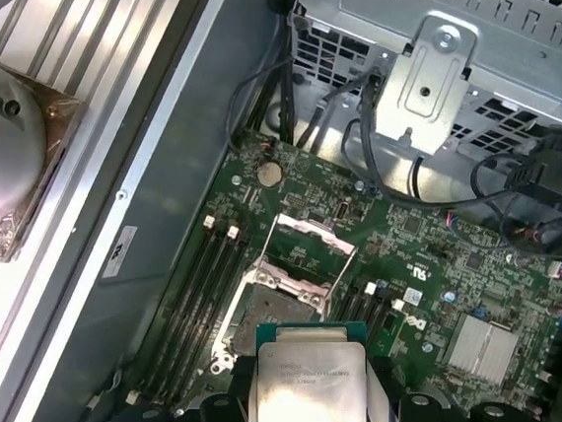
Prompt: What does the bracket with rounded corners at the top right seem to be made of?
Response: It seems to be made of metal.

Prompt: Pixel x=145, y=262 is how far from the spot at x=308, y=238? No need to be exact.
Response: 13 cm

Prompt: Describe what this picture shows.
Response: A gripper holds a computer processor above a circuit board with an open socket, memory slots and cables inside a metal case.

Prompt: What is the depth value of pixel x=4, y=202? No need to be exact.
Response: 33 cm

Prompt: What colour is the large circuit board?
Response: Dark green.

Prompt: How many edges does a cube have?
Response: A cube has twelve edges.

Prompt: how far away is pixel x=288, y=106 from the camera in this shot
No need to be exact.
Response: 34 cm

